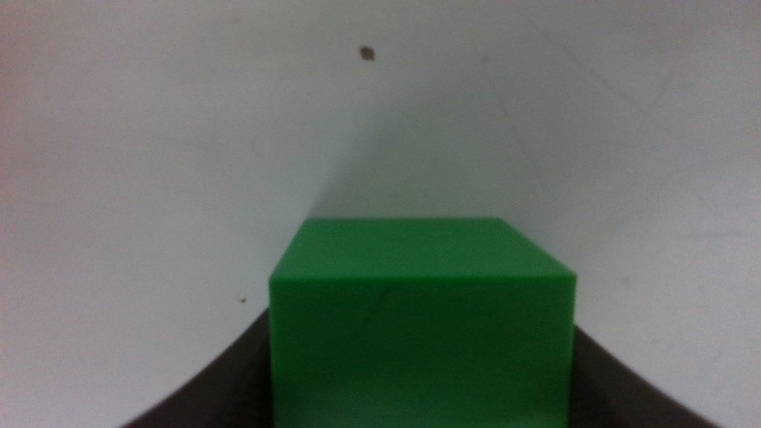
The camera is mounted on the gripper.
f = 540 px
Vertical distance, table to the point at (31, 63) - 0 in.
